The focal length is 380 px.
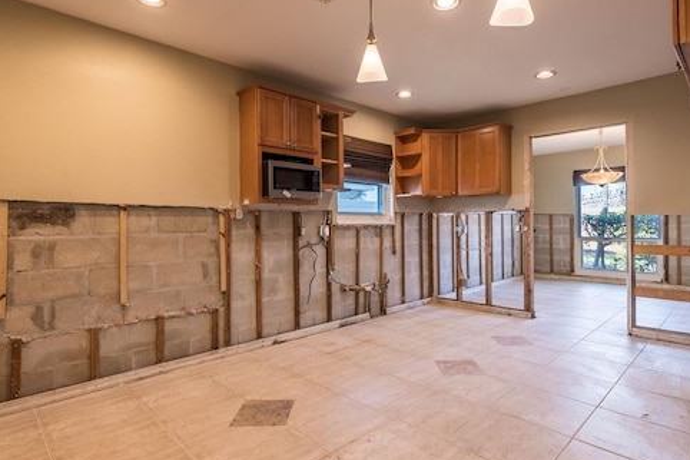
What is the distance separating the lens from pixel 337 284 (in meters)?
4.48

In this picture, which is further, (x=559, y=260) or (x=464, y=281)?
(x=559, y=260)

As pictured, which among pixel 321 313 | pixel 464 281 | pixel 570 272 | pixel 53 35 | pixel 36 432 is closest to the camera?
pixel 36 432

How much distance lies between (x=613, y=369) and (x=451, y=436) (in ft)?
5.83

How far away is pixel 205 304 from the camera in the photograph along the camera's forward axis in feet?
11.3

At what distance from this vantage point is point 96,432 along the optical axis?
2.26 meters

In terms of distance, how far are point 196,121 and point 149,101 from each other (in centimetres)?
39

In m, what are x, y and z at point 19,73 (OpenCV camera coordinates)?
(-2.13, -1.03, 2.58)

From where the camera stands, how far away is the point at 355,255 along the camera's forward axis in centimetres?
469

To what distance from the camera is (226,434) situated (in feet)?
7.17

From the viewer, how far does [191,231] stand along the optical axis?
3356 millimetres

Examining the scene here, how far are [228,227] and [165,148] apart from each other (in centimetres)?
85

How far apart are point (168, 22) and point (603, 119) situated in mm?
4313

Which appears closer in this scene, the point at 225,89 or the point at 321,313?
the point at 225,89

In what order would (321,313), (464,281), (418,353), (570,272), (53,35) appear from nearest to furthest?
(53,35) → (418,353) → (321,313) → (464,281) → (570,272)

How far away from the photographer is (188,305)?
333 centimetres

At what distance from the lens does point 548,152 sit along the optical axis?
7.88 m

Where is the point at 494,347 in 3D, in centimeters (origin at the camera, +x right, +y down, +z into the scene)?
(143, 111, 354)

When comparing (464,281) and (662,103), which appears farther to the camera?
(464,281)

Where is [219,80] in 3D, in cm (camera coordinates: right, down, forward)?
(-113, -137, 350)

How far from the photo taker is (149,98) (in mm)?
3118

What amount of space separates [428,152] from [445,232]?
1662mm

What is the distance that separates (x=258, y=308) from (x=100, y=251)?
4.69 feet
